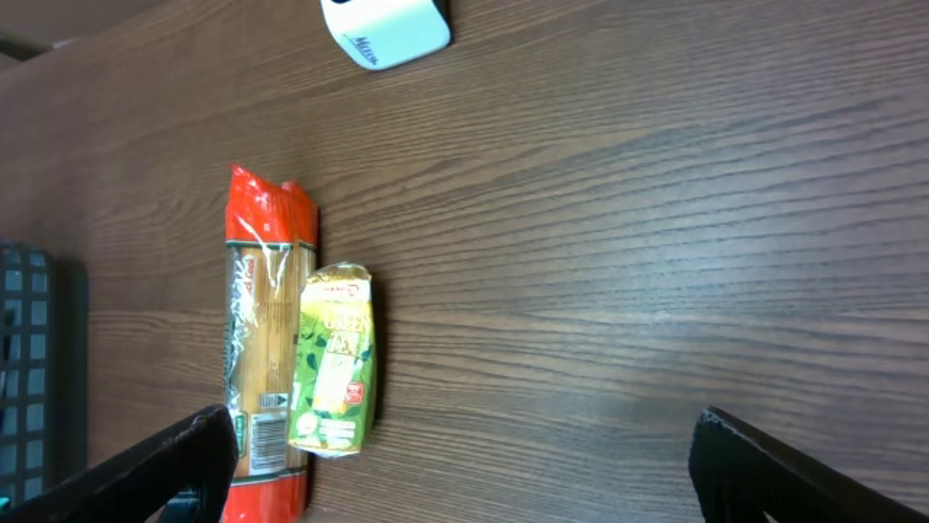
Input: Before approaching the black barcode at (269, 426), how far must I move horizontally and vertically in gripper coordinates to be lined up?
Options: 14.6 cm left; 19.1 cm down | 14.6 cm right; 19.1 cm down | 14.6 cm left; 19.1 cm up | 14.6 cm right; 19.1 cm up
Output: 14.6 cm left; 19.1 cm down
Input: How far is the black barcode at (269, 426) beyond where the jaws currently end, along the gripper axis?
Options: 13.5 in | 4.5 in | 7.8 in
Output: 7.8 in
